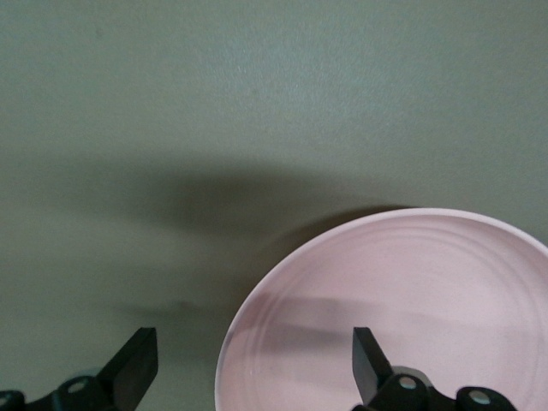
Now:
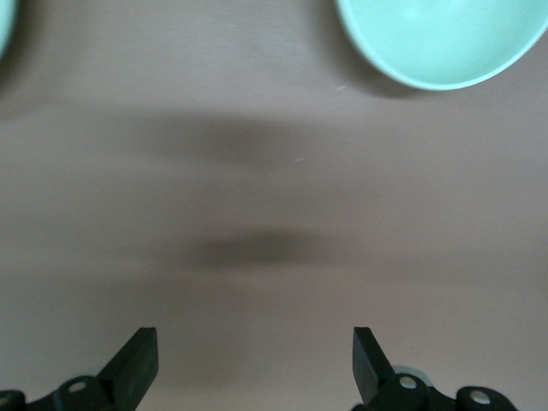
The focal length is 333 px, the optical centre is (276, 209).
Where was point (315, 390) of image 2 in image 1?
out of view
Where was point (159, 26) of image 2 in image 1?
out of view
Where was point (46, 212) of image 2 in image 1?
[261, 125]
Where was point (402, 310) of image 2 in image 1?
out of view
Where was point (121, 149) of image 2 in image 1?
[411, 27]
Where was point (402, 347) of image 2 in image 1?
out of view
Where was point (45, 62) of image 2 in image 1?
out of view
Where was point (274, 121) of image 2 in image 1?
out of view
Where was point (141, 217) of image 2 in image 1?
[408, 152]
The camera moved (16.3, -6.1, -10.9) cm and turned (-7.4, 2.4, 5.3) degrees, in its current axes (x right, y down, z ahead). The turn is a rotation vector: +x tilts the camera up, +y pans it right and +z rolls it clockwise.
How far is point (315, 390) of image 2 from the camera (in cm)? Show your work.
Match in image 1: out of view, so can't triangulate
Depth by eye ~ 35.0 cm
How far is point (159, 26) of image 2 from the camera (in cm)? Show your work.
Match in image 1: out of view, so can't triangulate
Depth by eye ~ 22.2 cm
